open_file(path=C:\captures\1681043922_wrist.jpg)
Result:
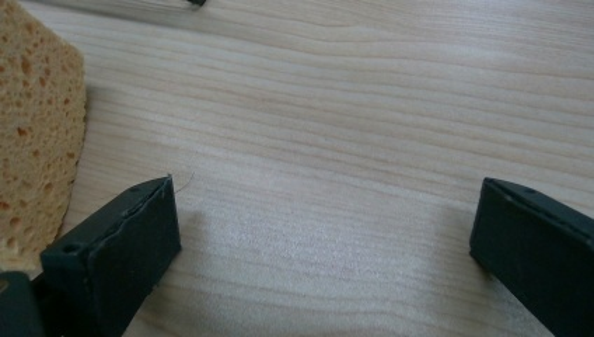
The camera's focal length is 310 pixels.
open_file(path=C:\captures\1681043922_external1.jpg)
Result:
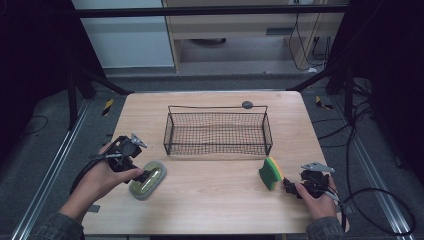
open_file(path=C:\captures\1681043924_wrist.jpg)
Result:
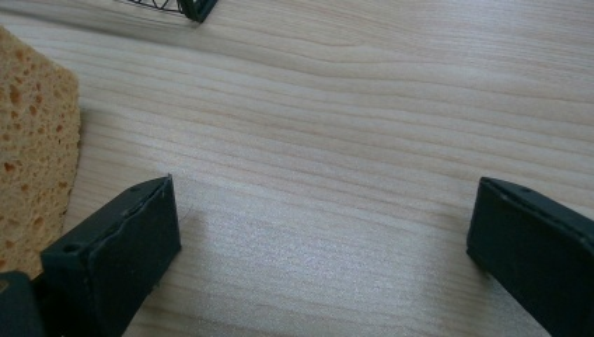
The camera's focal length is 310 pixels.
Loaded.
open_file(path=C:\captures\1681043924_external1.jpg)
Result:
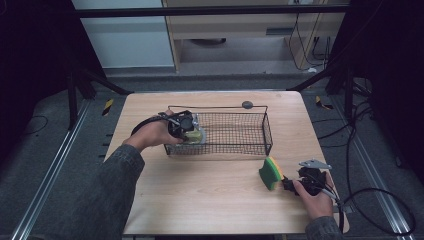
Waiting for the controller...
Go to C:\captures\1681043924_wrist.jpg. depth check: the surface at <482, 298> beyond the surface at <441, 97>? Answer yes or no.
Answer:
no
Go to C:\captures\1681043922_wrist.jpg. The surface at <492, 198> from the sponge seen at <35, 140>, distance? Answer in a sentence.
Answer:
The distance separating the surface at <492, 198> and the sponge seen at <35, 140> is roughly 12.9 cm.
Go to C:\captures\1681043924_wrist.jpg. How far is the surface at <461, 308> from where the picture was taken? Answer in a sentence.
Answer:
The range from the camera to the surface at <461, 308> is 8.8 cm.
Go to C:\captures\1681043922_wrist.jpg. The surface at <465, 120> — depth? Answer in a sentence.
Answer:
The range from the camera to the surface at <465, 120> is 11.6 cm.
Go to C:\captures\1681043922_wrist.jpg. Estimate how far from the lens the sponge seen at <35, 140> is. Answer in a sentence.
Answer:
The camera sees the sponge seen at <35, 140> at a depth of 9.1 cm.
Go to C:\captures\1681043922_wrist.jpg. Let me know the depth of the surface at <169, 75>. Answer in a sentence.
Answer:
The estimated depth of the surface at <169, 75> from the camera is 12.8 cm.
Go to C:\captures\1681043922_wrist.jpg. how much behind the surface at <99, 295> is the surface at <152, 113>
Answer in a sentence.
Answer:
Relative to the surface at <99, 295>, the surface at <152, 113> is further back by 6.4 cm.
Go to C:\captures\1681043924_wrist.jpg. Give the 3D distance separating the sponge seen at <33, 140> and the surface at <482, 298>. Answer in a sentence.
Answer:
Measured in 3D, the distance from the sponge seen at <33, 140> to the surface at <482, 298> is 14.1 cm.
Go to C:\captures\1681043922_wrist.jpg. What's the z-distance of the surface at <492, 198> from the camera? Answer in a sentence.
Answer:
The distance between the lens and the surface at <492, 198> is 7.5 cm.
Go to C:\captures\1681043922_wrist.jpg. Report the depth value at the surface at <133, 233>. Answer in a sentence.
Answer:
The distance from the camera to the surface at <133, 233> is 6.6 cm.
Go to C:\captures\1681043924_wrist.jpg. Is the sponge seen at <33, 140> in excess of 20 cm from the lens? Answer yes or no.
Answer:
no
